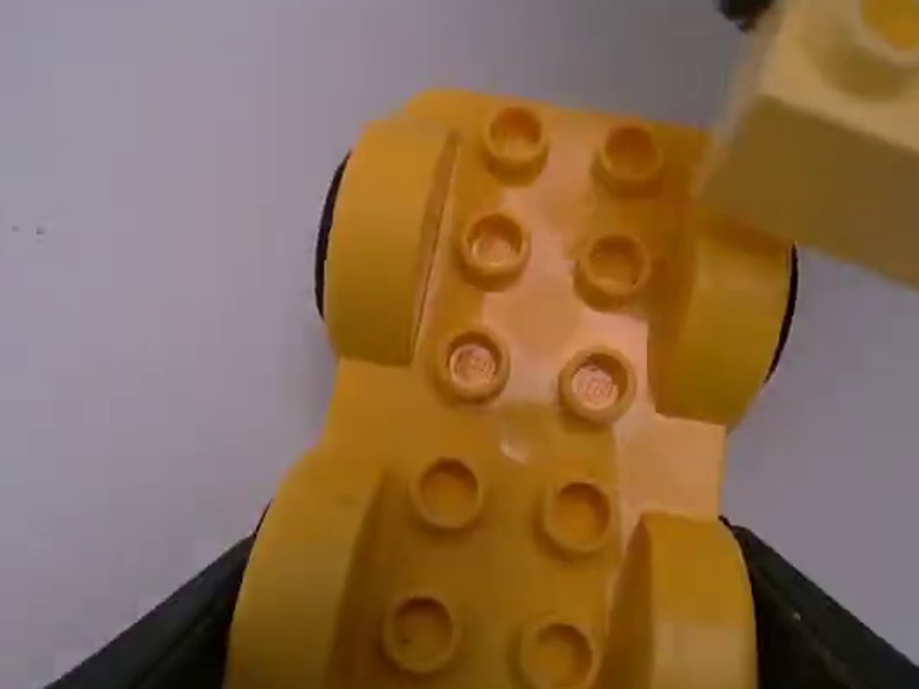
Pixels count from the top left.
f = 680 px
> Could you work out how far sideways the hand must move to line up with the pale yellow block? Measure in millimeters. Tell me briefly.
Best guess: 35 millimeters to the right.
> what depth is the pale yellow block at
Measure in millimeters. Tell me briefly.
Estimated at 60 millimeters.
